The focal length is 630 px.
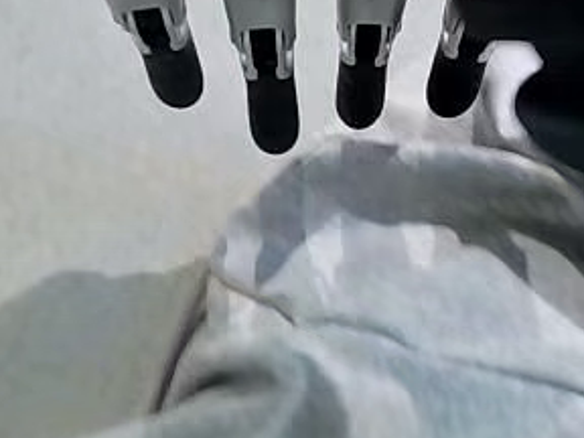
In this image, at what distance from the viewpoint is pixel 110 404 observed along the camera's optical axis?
0.26 m

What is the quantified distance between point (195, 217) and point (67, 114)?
0.210ft

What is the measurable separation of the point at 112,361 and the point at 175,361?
0.089 ft

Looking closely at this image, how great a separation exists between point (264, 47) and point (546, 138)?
10.9cm

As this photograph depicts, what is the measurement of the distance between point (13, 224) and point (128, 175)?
0.151ft

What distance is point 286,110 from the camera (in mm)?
180

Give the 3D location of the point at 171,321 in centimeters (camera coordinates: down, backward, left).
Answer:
(4.2, -26.6, 5.0)

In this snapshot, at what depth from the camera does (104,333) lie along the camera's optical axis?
257 millimetres

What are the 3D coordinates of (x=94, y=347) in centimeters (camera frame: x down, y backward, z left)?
(5.1, -25.5, 7.8)

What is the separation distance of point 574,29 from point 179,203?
0.720ft

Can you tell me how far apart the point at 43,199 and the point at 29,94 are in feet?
0.13

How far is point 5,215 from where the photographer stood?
242 mm

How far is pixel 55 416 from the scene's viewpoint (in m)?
0.25

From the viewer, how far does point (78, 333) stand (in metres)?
0.25

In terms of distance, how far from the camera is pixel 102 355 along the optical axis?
0.842 ft

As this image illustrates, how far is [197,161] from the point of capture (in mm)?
264

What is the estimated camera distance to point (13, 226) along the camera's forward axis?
0.799 feet

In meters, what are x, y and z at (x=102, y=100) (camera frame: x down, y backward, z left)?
(-0.047, -0.250, 0.074)
